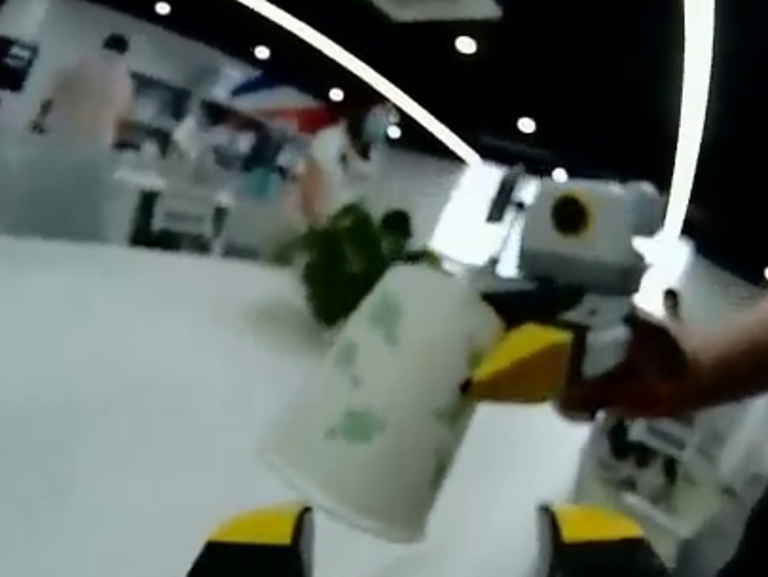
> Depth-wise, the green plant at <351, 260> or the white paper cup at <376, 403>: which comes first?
The white paper cup is closer to the camera.
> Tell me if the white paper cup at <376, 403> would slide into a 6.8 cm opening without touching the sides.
Yes.
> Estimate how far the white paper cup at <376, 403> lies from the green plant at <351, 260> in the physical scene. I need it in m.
Looks like 0.667 m.
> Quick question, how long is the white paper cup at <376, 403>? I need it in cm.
I'd say 8.3 cm.
